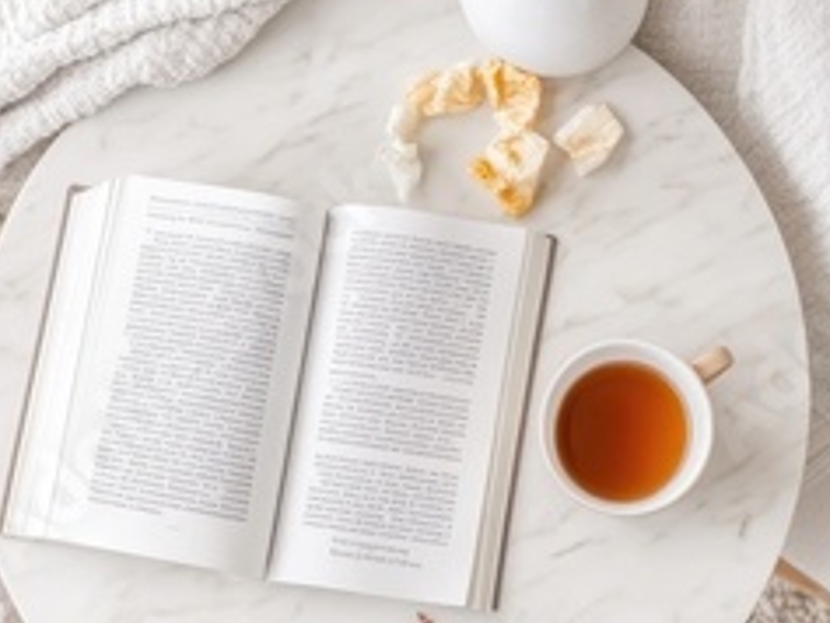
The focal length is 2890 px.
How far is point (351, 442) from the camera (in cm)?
152.7
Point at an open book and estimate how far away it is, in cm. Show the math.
Location: (281, 390)
Edges: (36, 369), (520, 404)
Apparent span = √((520 - 36)² + (404 - 369)²) = 485 px
Physical span ≈ 25.6 cm
Depth = focal length × physical span / apparent span = 2890 × 25.6 / 485 = 152.5 cm
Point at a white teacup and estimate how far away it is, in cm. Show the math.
Location: (632, 425)
Edges: (562, 484), (723, 348)
Apparent span = √((723 - 562)² + (484 - 348)²) = 211 px
Physical span ≈ 11.0 cm
Depth = focal length × physical span / apparent span = 2890 × 11.0 / 211 = 150.7 cm
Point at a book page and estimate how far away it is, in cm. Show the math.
Location: (400, 404)
Edges: (365, 589), (439, 218)
Apparent span = √((439 - 365)² + (589 - 218)²) = 378 px
Physical span ≈ 20.1 cm
Depth = focal length × physical span / apparent span = 2890 × 20.1 / 378 = 153.7 cm
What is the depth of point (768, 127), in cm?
160.9
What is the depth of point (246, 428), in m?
1.519
